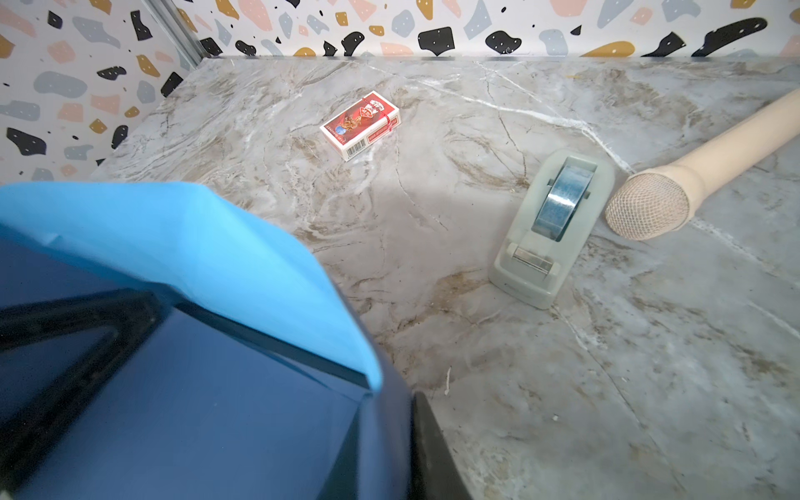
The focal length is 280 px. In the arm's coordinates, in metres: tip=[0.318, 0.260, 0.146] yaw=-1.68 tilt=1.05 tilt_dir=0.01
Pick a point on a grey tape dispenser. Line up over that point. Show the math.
Grey tape dispenser: at (550, 230)
Where the gripper would land: (428, 423)
Gap right in the picture ~ 0.105 m
Gap up in the picture ~ 0.116 m
Picture right, in the arm's axes = (cos(yaw), sin(yaw)) = (cos(-1.68), sin(-1.68)) = (-0.109, -0.994)
Picture up, in the arm's axes = (-sin(yaw), cos(yaw)) = (0.994, -0.109)
Move = gap right * picture right + gap up * picture up = 0.105 * (-0.109, -0.994) + 0.116 * (0.994, -0.109) = (0.104, -0.117) m
Goal = tip + move = (0.318, 0.260) + (0.104, -0.117) = (0.422, 0.143) m
Distance to move = sqrt(0.104**2 + (-0.117)**2) = 0.157 m
Already lined up (within 0.02 m)? 0.157 >= 0.02, so no
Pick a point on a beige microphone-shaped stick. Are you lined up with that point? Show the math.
Beige microphone-shaped stick: at (693, 181)
Where the gripper would land: (428, 423)
Gap right in the picture ~ 0.206 m
Gap up in the picture ~ 0.137 m
Picture right, in the arm's axes = (cos(yaw), sin(yaw)) = (cos(-1.68), sin(-1.68)) = (-0.109, -0.994)
Picture up, in the arm's axes = (-sin(yaw), cos(yaw)) = (0.994, -0.109)
Move = gap right * picture right + gap up * picture up = 0.206 * (-0.109, -0.994) + 0.137 * (0.994, -0.109) = (0.114, -0.220) m
Goal = tip + move = (0.318, 0.260) + (0.114, -0.220) = (0.432, 0.040) m
Distance to move = sqrt(0.114**2 + (-0.220)**2) = 0.248 m
Lined up (within 0.02 m)? 0.248 >= 0.02, so no
